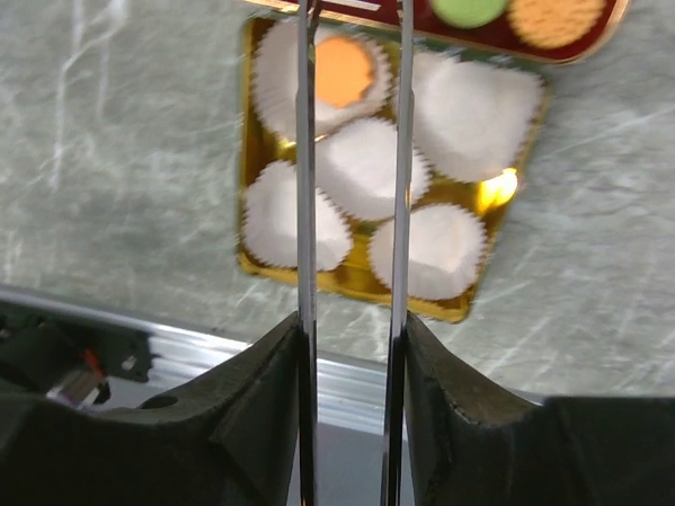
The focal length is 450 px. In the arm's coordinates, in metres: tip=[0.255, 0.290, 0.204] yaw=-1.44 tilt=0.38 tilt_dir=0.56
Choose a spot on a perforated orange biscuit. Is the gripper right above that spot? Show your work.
Perforated orange biscuit: pixel (547, 23)
Where the gripper would land: (405, 170)
Offset right in the image ≈ 0.075 m
Offset up in the image ≈ 0.086 m
Image right, in the arm's axes = (cos(yaw), sin(yaw)) = (cos(-1.44), sin(-1.44)) = (0.130, -0.991)
Image up, in the arm's axes = (-sin(yaw), cos(yaw)) = (0.991, 0.130)
Move = offset right × image right + offset up × image up = 0.075 × (0.130, -0.991) + 0.086 × (0.991, 0.130) = (0.095, -0.063) m
New position = tip + move = (0.255, 0.290) + (0.095, -0.063) = (0.350, 0.227) m
Distance to move = √(0.095² + (-0.063)²) = 0.114 m
Lined up (within 0.02 m)? 0.114 ≥ 0.02, so no
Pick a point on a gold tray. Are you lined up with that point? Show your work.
Gold tray: pixel (487, 200)
Where the gripper would land: (405, 170)
Offset right in the image ≈ 0.055 m
Offset up in the image ≈ -0.017 m
Image right, in the arm's axes = (cos(yaw), sin(yaw)) = (cos(-1.44), sin(-1.44)) = (0.130, -0.991)
Image up, in the arm's axes = (-sin(yaw), cos(yaw)) = (0.991, 0.130)
Move = offset right × image right + offset up × image up = 0.055 × (0.130, -0.991) + (-0.017) × (0.991, 0.130) = (-0.010, -0.057) m
New position = tip + move = (0.255, 0.290) + (-0.010, -0.057) = (0.245, 0.233) m
Distance to move = √((-0.010)² + (-0.057)²) = 0.058 m
Lined up (within 0.02 m)? 0.058 ≥ 0.02, so no
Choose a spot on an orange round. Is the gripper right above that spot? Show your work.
Orange round: pixel (344, 62)
Where the gripper would land: (405, 170)
Offset right in the image ≈ -0.039 m
Offset up in the image ≈ 0.065 m
Image right, in the arm's axes = (cos(yaw), sin(yaw)) = (cos(-1.44), sin(-1.44)) = (0.130, -0.991)
Image up, in the arm's axes = (-sin(yaw), cos(yaw)) = (0.991, 0.130)
Move = offset right × image right + offset up × image up = -0.039 × (0.130, -0.991) + 0.065 × (0.991, 0.130) = (0.059, 0.047) m
New position = tip + move = (0.255, 0.290) + (0.059, 0.047) = (0.314, 0.337) m
Distance to move = √(0.059² + 0.047²) = 0.075 m
Lined up (within 0.02 m)? 0.075 ≥ 0.02, so no
